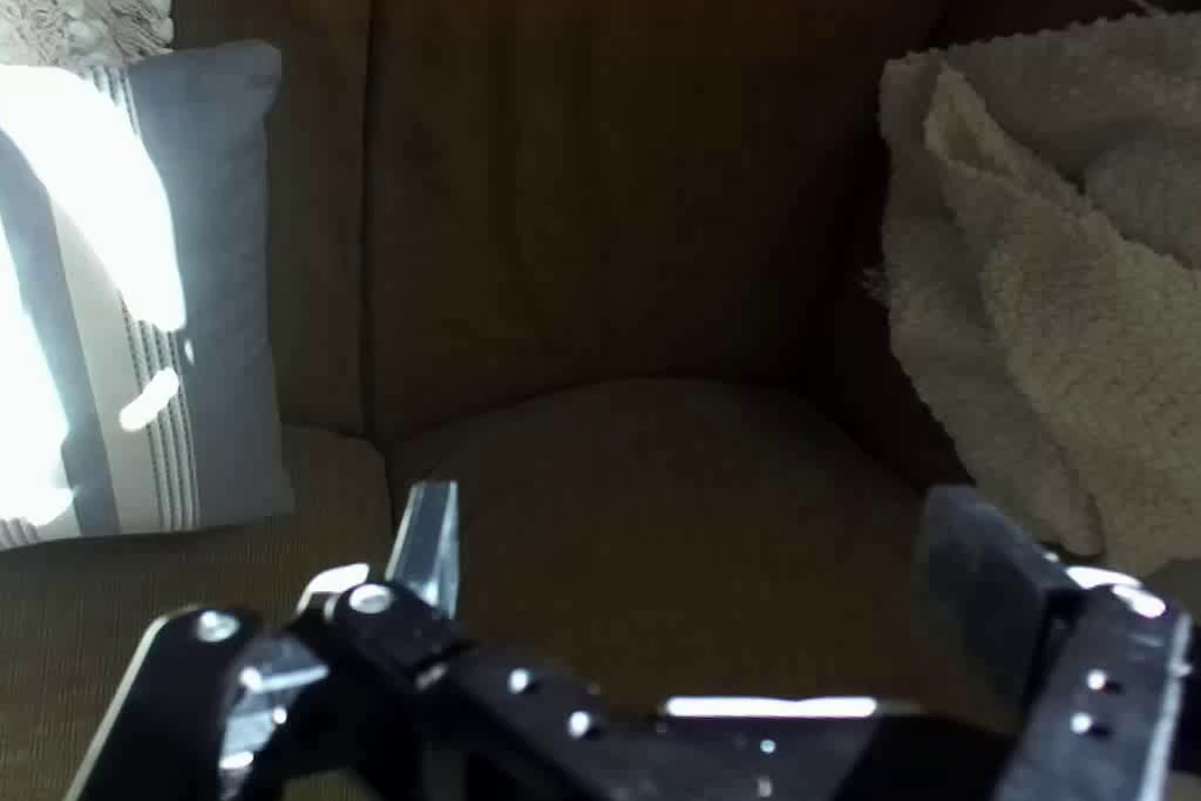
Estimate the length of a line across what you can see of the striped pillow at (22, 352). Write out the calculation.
Physical size ≈ 28.8 cm
Edges: (15, 67), (28, 543)
Apparent size = √((28 - 15)² + (543 - 67)²) = 476 px
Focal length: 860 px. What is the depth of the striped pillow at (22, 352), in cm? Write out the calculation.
Depth = focal length · physical size / apparent size = 860 · 28.8 / 476 = 52.0 cm
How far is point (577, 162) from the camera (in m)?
0.79
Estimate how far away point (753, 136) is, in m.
0.82
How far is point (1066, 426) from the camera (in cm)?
74.1
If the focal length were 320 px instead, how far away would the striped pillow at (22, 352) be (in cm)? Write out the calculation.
Depth = focal length · physical size / apparent size = 320 · 28.8 / 476 = 19.4 cm
